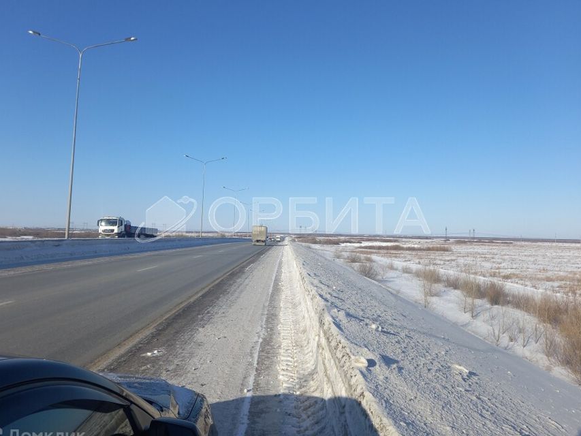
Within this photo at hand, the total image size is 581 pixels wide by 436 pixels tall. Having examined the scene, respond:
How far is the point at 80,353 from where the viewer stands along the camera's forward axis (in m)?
5.66

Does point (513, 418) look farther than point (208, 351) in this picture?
No

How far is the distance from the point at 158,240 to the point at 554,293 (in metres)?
34.4

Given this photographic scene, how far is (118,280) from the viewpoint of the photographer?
13666mm

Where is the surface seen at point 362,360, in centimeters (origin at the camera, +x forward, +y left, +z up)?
(420, -77, -153)

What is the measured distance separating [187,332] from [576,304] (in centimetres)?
938

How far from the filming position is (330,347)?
488cm

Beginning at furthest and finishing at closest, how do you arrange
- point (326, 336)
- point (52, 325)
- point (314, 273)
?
point (314, 273) → point (52, 325) → point (326, 336)

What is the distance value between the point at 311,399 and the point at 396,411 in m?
1.58

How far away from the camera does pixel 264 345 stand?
6.69 m

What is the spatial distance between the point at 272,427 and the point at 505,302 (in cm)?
1264

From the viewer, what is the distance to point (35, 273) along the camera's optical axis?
1460 cm

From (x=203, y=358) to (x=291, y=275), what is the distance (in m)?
11.8

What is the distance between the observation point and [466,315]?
12.0 meters

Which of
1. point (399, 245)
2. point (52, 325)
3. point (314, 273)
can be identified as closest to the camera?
point (52, 325)

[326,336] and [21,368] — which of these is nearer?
[21,368]

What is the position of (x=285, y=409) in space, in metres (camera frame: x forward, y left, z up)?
(4.31, 0.05, -2.11)

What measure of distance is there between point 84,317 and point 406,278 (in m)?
17.0

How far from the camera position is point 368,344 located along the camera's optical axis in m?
5.18

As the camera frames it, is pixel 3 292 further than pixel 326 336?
Yes

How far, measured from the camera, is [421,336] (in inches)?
272

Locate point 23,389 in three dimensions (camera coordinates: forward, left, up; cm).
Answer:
(149, 104, -67)

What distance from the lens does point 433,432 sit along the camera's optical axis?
3080 mm
